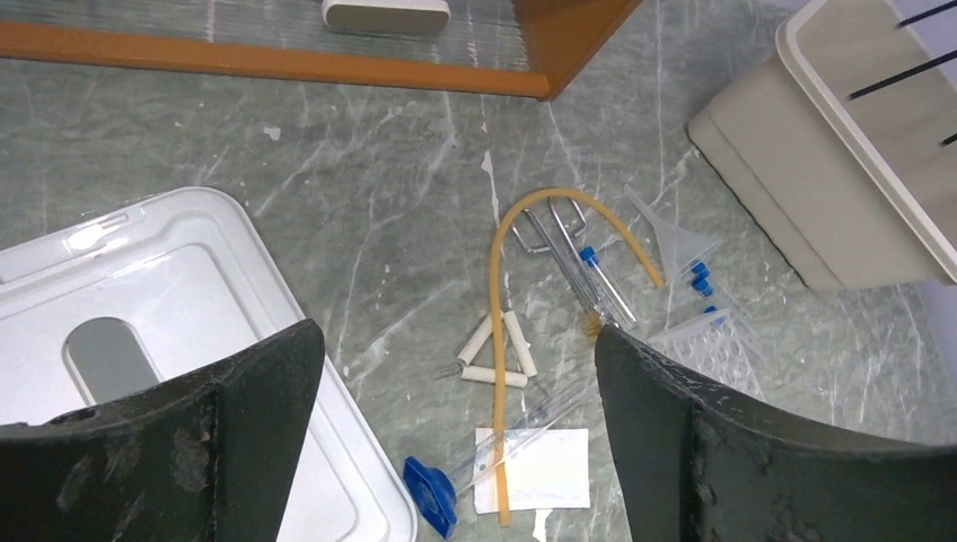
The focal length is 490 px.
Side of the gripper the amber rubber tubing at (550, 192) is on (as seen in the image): right
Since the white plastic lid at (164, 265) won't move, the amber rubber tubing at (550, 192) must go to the left in the image to meet it.
